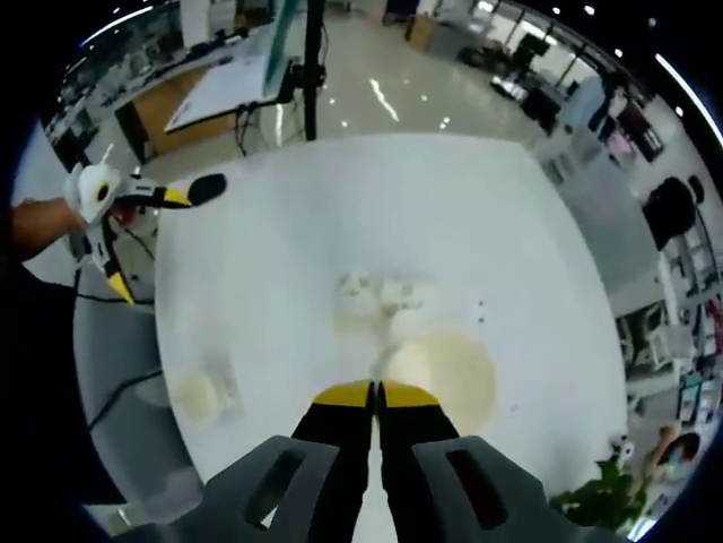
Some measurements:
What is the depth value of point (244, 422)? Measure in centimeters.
28.1 centimeters
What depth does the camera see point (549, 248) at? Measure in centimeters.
53.2 centimeters
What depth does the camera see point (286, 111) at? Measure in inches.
61.2 inches
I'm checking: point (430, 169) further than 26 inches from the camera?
No
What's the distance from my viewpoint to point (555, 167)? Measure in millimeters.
1365 millimeters
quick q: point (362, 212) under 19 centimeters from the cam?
No
